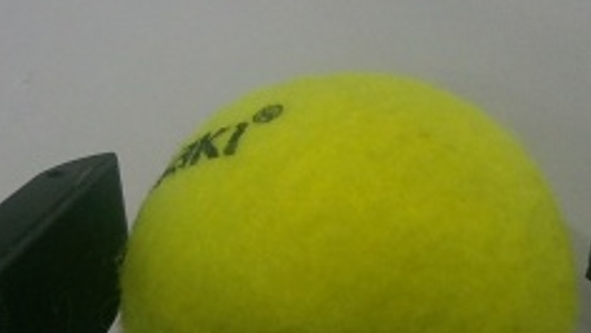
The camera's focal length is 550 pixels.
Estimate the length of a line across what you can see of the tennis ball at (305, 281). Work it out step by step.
True size ≈ 5.8 cm
Edge pixels: (123, 281), (572, 281)
Apparent size = 572 - 123 = 449 px
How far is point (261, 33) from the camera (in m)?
0.149
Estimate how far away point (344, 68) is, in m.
0.140
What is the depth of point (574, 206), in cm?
11.6
